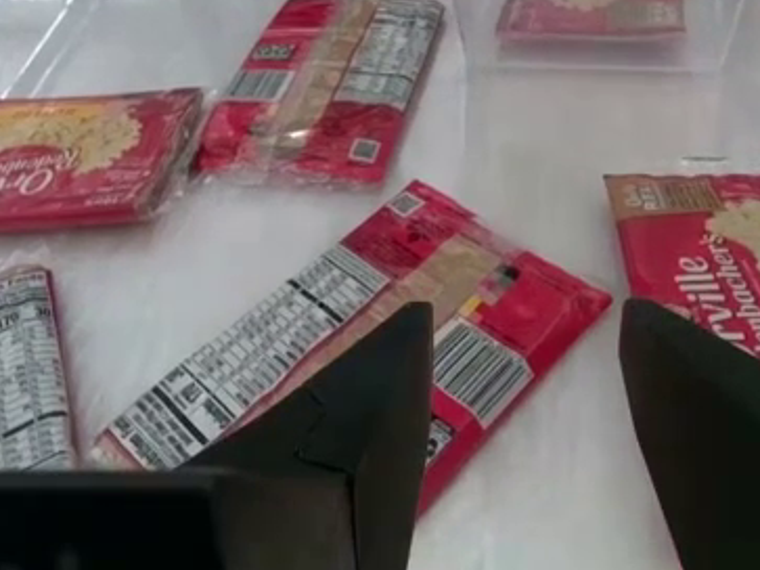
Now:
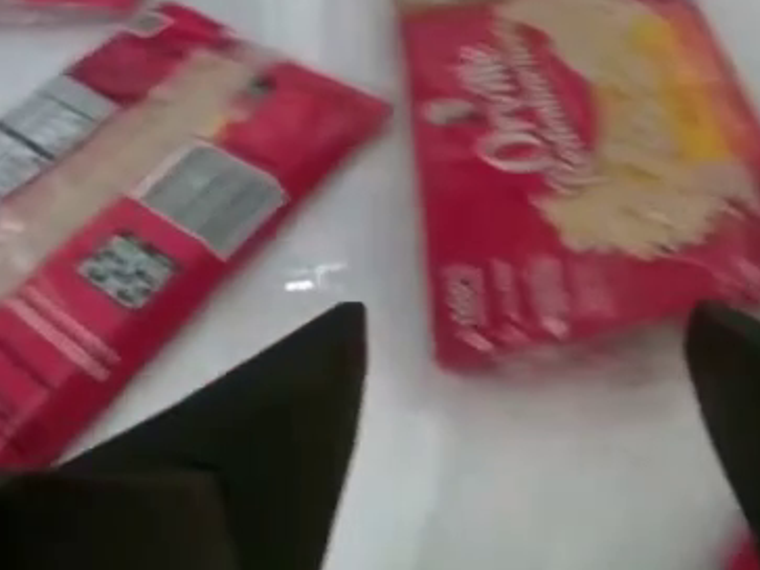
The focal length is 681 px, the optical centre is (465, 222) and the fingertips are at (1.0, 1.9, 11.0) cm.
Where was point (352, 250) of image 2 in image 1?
[584, 427]
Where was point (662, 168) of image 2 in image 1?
out of view
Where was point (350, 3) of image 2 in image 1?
[562, 197]
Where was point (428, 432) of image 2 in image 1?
out of view
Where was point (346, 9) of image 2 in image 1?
[559, 202]
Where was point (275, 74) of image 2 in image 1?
[516, 262]
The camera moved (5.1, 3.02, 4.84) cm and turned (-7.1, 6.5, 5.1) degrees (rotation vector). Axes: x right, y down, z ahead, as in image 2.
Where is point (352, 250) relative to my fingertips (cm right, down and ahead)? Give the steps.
Same point in image 1: (584, 427)
Lens distortion: small
Without the rotation = (584, 427) rotated by (7.1, -6.5, -5.1) degrees = (517, 328)
Shift in x = 517 - 352 = 165 px
Pixels from centre = 517 - 465 = 52 px
Depth = (focal length × move right - pixels from centre × move ahead) / shift = (681 × 5.1 - 52 × 4.84) / 165 = (3473.1 - 251.68) / 165 = 3221.42 / 165 = 19.5 cm
Right of the camera = (x - centre x) × depth / focal length = (352 - 465) × 19.5 / 681 = -3.2 cm
Down from the camera = (y - centre y) × depth / focal length = (250 - 222) × 19.5 / 681 = 0.8 cm
From the fingertips = (right, down, depth) - fingertips = (-3.2, 0.8, 19.5) - (1.0, 1.9, 11.0) = (-4.2, -1.1, 8.5) cm
If I closed now, would that point be between the fingertips? no
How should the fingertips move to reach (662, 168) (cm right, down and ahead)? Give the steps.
Same point in image 1: out of view, so can't triangulate
Estimated depth ≈ 18.8 cm
Right of the camera = (x - centre x) × depth / focal length = (662 - 465) × 18.8 / 681 = 5.4 cm
Down from the camera = (y - centre y) × depth / focal length = (168 - 222) × 18.8 / 681 = -1.5 cm
From the fingertips = (right, down, depth) - fingertips = (5.4, -1.5, 18.8) - (1.0, 1.9, 11.0) = (4.4, -3.4, 7.8) cm
If I closed now, would that point be between the fingertips? no
